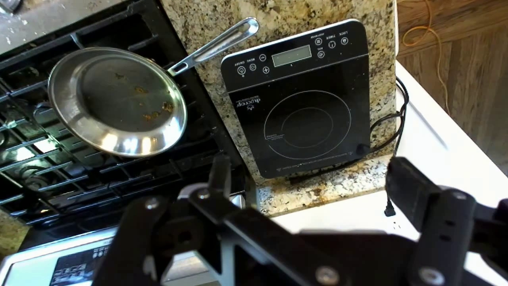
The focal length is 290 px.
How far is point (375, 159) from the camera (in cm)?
84.9
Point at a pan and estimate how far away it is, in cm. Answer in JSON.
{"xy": [117, 101], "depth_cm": 63.8}
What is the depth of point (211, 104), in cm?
69.7
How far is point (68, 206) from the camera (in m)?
0.891
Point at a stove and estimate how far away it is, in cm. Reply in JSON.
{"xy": [297, 78], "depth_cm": 59.8}
